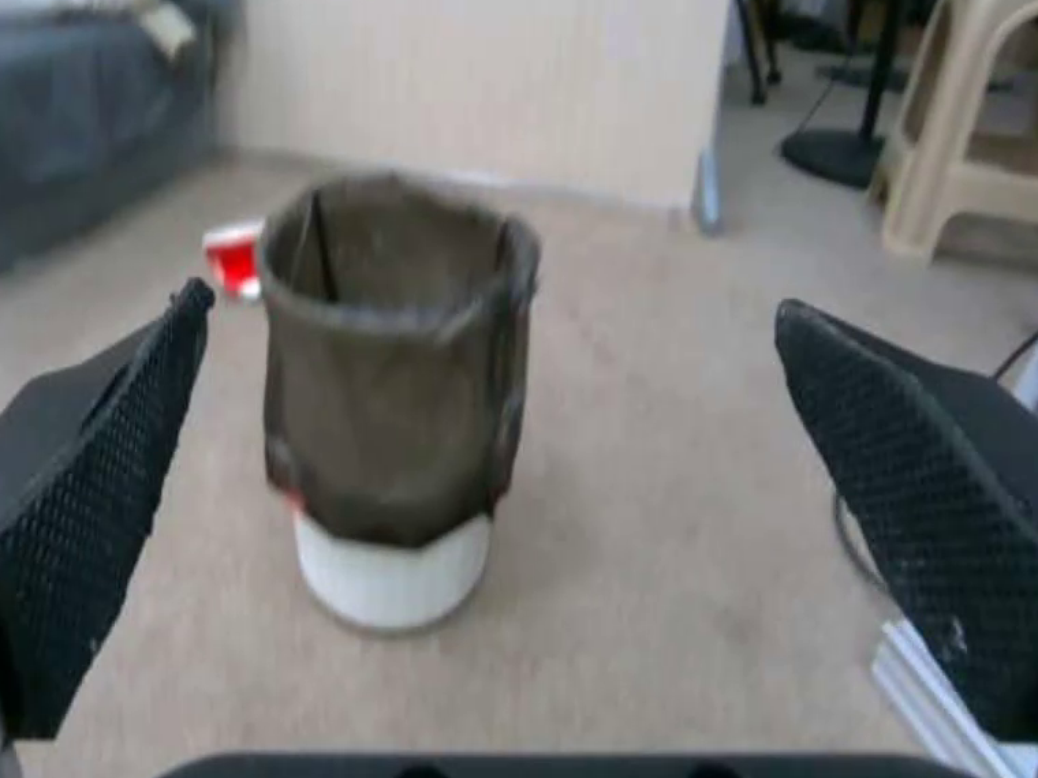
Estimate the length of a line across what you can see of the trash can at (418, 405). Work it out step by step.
Physical size ~ 22.4 cm
Edge pixels: (266, 390), (522, 416)
Size in the image = sqrt((522 - 266)**2 + (416 - 390)**2) = 257 px
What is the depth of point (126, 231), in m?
1.304
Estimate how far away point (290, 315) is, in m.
0.502
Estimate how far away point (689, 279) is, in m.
1.251
